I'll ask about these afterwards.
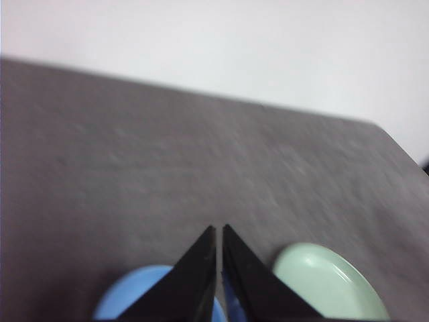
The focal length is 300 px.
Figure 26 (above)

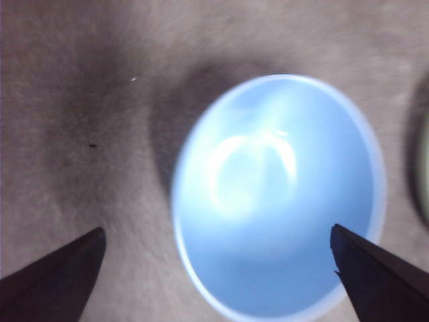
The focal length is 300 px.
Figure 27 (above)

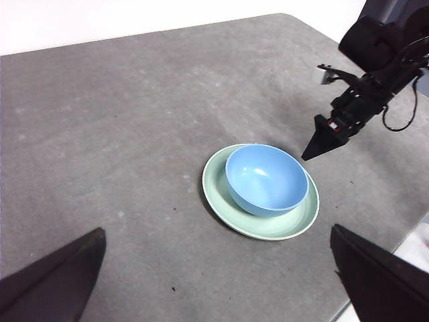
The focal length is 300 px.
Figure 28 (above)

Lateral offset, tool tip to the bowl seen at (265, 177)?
Right: 8 cm.
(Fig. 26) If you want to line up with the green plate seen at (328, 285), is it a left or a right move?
Right.
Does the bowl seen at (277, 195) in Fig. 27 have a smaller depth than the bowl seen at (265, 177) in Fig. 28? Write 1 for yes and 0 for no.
1
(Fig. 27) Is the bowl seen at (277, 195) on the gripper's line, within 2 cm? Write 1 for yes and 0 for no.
0
